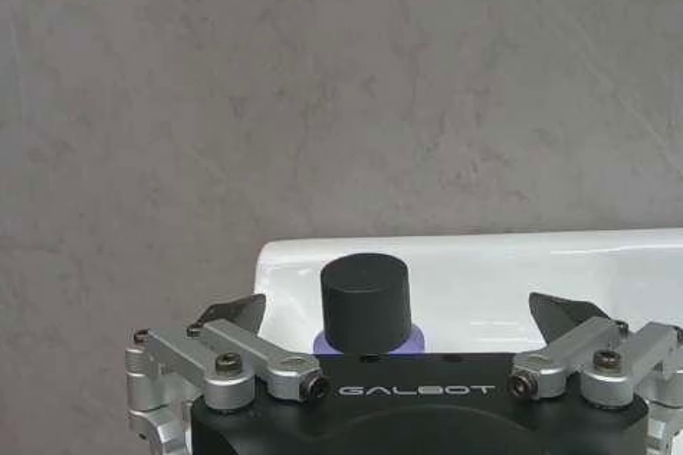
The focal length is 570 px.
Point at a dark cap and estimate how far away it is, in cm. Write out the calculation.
Location: (364, 285)
Endpoints: (322, 306), (408, 301)
Size in pixels = sqrt((408 - 322)^2 + (306 - 301)^2) = 86 px
Physical size ≈ 3.2 cm
Distance = focal length * physical size / size in pixels = 570 * 3.2 / 86 = 21.2 cm
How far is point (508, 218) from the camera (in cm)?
35.8
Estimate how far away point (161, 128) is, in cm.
36.7
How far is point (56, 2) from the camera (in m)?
0.349
